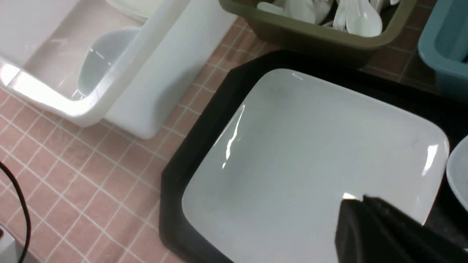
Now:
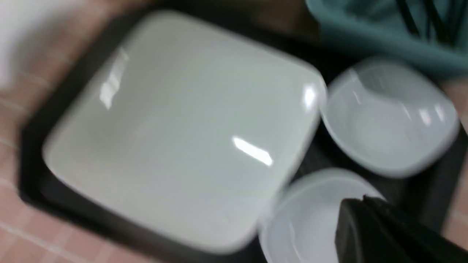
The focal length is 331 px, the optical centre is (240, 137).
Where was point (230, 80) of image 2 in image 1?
[339, 135]
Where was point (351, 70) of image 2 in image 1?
out of view
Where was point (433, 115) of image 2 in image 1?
out of view
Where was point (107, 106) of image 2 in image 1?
[228, 159]
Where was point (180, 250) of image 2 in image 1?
out of view
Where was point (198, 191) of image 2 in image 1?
[305, 244]
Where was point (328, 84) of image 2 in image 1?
[449, 142]
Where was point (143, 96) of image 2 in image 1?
[257, 149]
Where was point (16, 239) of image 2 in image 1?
out of view
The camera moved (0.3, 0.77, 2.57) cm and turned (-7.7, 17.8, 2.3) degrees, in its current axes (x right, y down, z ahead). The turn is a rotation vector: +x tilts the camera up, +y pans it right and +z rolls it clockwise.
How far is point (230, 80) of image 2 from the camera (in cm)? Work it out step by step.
In image 1: (339, 135)
Lens distortion: small
Without the rotation = (339, 135) rotated by (7.7, -17.8, -2.3) degrees = (233, 89)
Parallax in y = 89 - 80 = 9 px, too small to triangulate
Depth ≈ 39.6 cm
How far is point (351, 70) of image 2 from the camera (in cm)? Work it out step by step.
In image 1: out of view, so can't triangulate
Depth ≈ 39.5 cm
